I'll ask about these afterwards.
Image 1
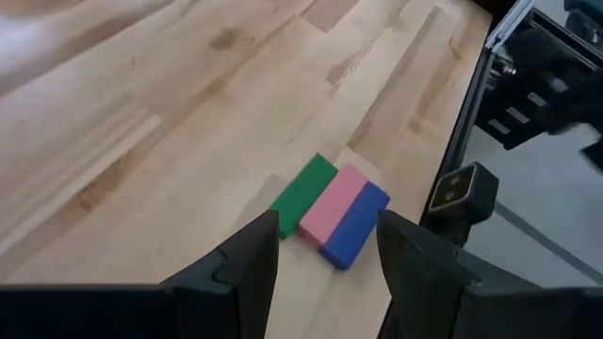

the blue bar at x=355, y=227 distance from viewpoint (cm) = 24.4
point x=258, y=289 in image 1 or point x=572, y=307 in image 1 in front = point x=572, y=307 in image 1
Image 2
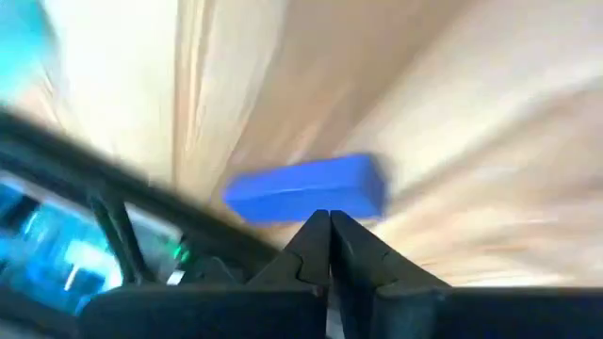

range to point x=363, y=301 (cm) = 6.7
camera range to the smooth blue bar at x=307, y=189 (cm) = 12.8
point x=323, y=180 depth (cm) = 12.5
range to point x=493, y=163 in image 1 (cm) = 165.5
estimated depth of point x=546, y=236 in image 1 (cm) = 154.5
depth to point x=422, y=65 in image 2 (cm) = 8.5
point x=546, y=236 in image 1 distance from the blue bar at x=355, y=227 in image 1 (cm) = 179.2
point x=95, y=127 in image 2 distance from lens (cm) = 18.8
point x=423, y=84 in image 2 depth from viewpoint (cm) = 9.0
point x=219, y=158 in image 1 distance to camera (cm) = 24.7
